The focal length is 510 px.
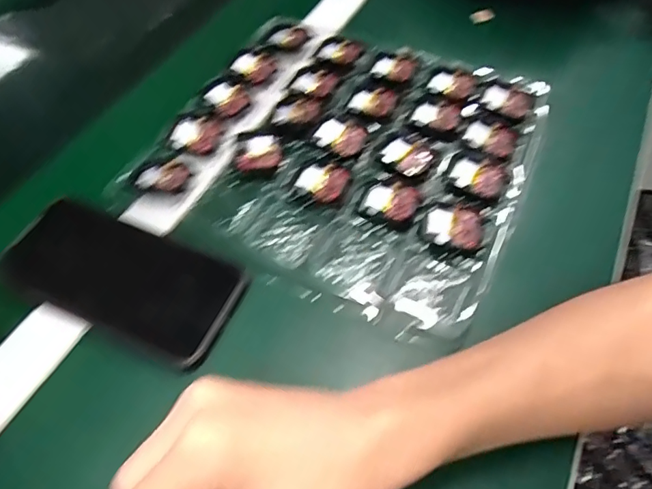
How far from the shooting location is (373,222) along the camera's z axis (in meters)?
0.37

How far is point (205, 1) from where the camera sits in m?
1.09

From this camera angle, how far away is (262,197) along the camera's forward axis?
1.275ft

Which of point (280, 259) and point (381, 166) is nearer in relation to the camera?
point (280, 259)

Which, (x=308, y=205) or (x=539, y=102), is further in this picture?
(x=539, y=102)

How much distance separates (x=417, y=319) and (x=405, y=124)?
0.586ft

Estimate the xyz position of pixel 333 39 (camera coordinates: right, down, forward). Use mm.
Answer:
(7, -196, 485)

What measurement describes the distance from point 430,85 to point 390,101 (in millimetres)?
54

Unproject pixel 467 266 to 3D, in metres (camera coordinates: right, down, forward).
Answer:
(0.098, 0.015, 0.356)

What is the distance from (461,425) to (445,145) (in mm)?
239

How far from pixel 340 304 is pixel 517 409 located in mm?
125

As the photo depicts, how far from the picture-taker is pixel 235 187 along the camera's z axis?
1.296ft

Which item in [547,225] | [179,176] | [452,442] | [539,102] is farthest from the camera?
[547,225]

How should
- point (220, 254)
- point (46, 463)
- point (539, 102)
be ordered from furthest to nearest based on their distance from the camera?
point (539, 102) > point (220, 254) > point (46, 463)

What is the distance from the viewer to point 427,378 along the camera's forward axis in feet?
0.88

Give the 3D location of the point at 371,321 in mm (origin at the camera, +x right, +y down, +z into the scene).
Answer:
(29, 49, 326)

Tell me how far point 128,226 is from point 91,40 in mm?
734

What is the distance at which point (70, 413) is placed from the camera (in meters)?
0.31

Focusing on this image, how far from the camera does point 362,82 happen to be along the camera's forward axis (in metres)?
0.47

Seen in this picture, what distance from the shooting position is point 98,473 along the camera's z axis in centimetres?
30.3

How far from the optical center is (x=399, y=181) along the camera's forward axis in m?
0.38

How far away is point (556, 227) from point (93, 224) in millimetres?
731

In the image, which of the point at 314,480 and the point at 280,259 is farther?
the point at 280,259
